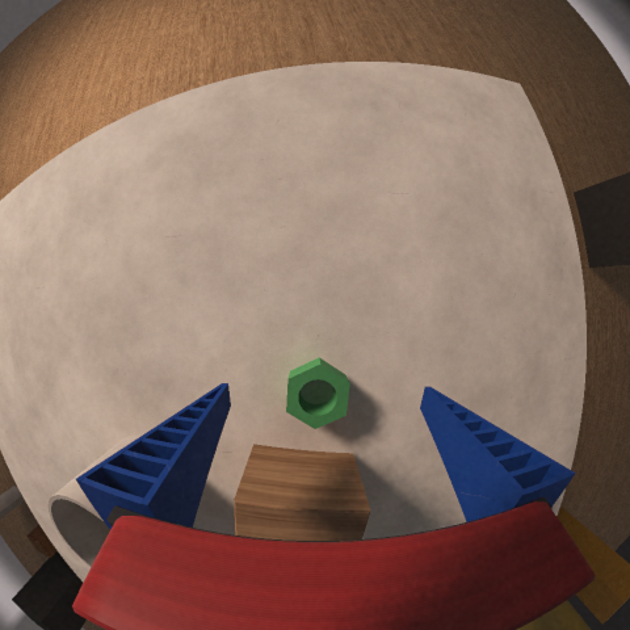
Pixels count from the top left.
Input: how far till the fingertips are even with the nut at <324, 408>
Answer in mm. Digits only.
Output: 43
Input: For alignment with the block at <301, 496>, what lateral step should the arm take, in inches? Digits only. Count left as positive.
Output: 0.6
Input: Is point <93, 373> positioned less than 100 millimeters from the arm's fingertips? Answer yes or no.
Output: No.
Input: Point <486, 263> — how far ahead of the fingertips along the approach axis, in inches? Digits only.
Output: 3.1
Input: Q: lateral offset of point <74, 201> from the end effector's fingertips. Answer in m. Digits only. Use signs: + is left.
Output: 0.226
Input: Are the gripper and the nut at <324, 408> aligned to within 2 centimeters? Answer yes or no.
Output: No.
